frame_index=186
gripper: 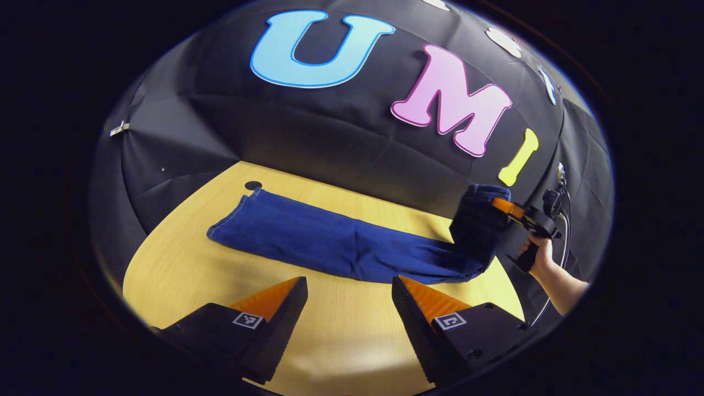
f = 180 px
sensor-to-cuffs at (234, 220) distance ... 34.7 cm.
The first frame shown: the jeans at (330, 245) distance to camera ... 39.1 cm.
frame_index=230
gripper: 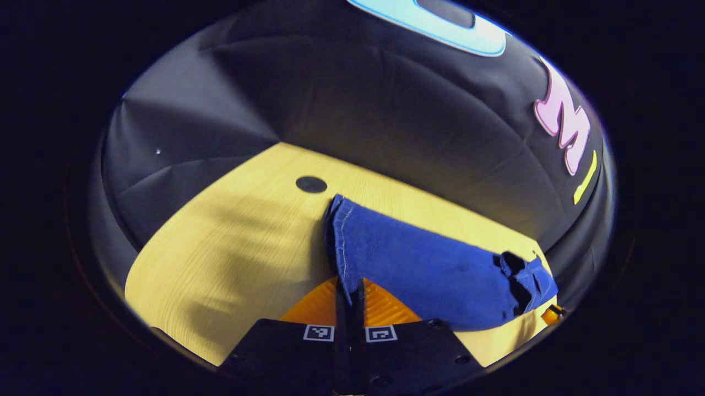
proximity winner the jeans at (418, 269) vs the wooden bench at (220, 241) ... The wooden bench.
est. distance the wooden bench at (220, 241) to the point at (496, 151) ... 47.6 cm.
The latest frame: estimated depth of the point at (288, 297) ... 14.1 cm.
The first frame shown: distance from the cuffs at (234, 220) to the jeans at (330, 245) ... 24.2 cm.
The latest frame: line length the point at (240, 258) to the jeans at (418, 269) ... 21.8 cm.
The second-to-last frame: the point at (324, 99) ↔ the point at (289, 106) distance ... 9.7 cm.
